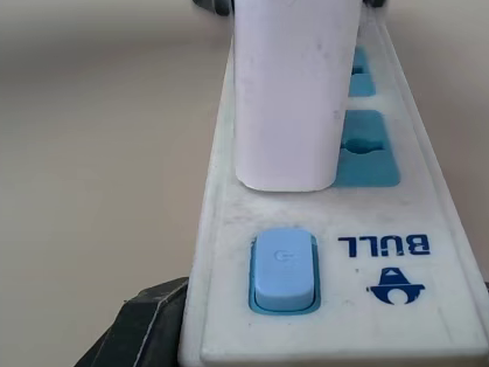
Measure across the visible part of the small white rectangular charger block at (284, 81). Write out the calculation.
Real size ~ 2.1 cm
Endpoints: (235, 81), (349, 81)
Apparent size = 349 - 235 = 114 px
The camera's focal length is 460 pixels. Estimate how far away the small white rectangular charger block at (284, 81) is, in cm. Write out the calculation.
Depth = focal length * real size / apparent size = 460 * 2.1 / 114 = 8.5 cm
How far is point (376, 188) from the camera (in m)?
0.099
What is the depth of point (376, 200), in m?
0.097
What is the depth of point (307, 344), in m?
0.074
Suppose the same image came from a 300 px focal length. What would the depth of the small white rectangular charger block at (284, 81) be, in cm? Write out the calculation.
Depth = focal length * real size / apparent size = 300 * 2.1 / 114 = 5.5 cm
